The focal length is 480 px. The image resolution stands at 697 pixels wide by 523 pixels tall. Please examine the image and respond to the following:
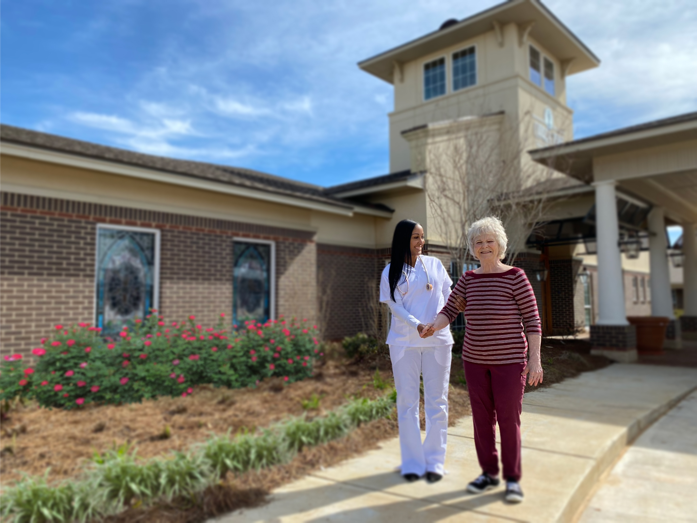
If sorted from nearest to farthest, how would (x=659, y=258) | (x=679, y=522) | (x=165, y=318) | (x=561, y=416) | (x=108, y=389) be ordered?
(x=679, y=522) → (x=561, y=416) → (x=108, y=389) → (x=165, y=318) → (x=659, y=258)

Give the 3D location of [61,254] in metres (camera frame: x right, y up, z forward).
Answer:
(-4.80, 0.11, 8.09)

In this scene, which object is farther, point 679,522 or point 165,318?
point 165,318

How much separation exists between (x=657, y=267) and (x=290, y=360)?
46.8ft

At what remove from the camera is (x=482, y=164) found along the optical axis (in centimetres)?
176

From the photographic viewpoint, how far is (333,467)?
500cm

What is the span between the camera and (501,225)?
2.93 feet

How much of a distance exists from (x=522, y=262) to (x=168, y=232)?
9.27 m

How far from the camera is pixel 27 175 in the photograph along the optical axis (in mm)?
7832

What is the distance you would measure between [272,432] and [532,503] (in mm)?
3004

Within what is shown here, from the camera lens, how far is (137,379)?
280 inches

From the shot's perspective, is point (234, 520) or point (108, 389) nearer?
point (234, 520)

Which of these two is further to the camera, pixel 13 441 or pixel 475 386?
pixel 13 441

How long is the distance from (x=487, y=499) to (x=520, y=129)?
17.7 meters

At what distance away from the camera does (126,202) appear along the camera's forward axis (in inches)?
353

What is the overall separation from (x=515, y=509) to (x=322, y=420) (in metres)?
2.85

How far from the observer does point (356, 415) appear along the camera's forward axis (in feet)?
19.0

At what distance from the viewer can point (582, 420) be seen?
6.02 meters

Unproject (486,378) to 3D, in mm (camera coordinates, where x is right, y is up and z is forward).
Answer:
(257, -216, 898)

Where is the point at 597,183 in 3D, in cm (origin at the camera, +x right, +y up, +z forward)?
(639, 201, 1244)

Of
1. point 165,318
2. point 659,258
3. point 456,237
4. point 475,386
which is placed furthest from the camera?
point 659,258

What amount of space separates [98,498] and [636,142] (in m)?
12.4

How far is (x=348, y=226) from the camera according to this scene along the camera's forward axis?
41.3 feet
